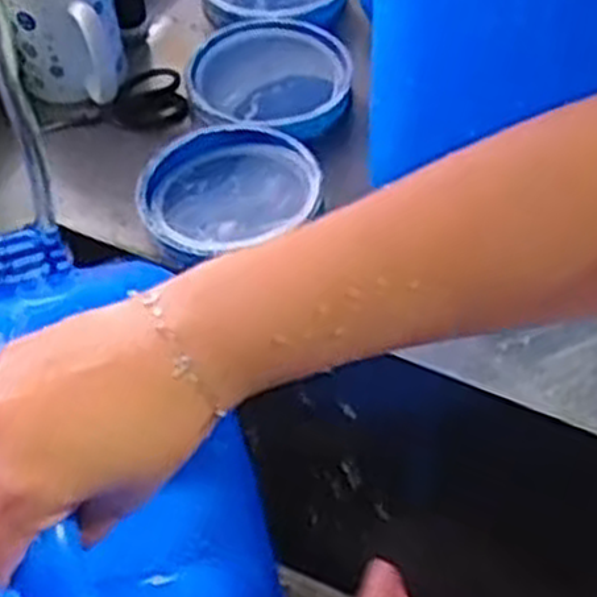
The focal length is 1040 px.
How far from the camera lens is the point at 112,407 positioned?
1.180 feet

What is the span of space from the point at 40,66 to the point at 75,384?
45.8cm

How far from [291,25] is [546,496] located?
414 millimetres

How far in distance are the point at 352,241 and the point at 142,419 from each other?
96 mm

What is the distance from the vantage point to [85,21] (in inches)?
28.18

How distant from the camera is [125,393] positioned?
0.361 metres

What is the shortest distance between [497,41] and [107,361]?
0.299 m

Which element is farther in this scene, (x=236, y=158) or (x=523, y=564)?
(x=523, y=564)

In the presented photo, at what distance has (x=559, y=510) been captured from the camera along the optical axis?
32.35 inches

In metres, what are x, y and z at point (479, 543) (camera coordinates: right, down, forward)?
(0.144, 0.196, 0.842)

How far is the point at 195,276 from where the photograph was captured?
0.376m

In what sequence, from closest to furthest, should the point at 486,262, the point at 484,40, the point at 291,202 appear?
the point at 486,262
the point at 484,40
the point at 291,202

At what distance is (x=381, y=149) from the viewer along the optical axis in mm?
649

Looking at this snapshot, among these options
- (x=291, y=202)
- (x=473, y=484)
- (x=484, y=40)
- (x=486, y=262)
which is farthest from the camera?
(x=473, y=484)

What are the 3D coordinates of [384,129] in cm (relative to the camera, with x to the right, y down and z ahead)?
(5.2, -10.2, 63.4)

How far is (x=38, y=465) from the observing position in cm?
35.3

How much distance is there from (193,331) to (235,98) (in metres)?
0.431

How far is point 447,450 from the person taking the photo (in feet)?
2.705

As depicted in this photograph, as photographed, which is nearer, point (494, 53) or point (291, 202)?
point (494, 53)

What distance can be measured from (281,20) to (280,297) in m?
0.490

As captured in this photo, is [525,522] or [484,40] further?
[525,522]

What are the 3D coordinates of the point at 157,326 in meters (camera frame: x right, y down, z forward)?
(-0.050, 0.010, 0.370)

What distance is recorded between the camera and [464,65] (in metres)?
0.570
